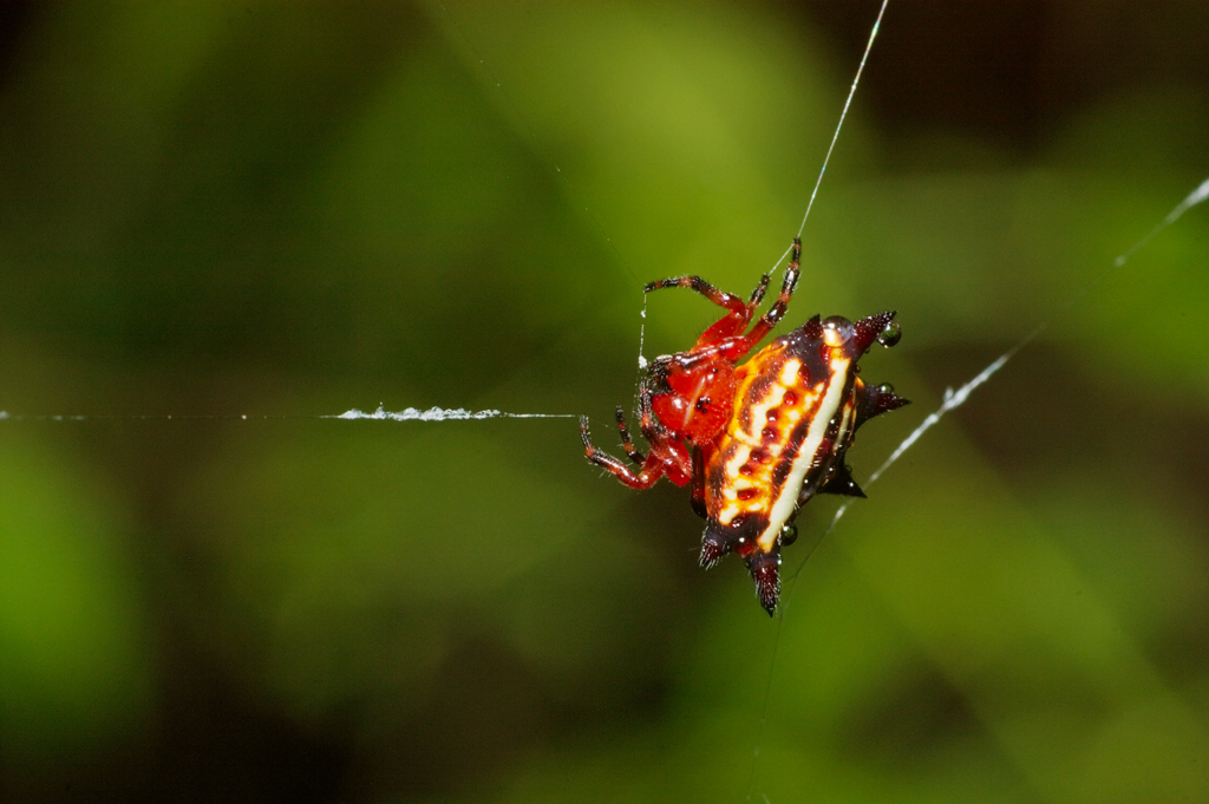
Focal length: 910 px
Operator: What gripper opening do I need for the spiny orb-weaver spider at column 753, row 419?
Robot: 0.9 cm.
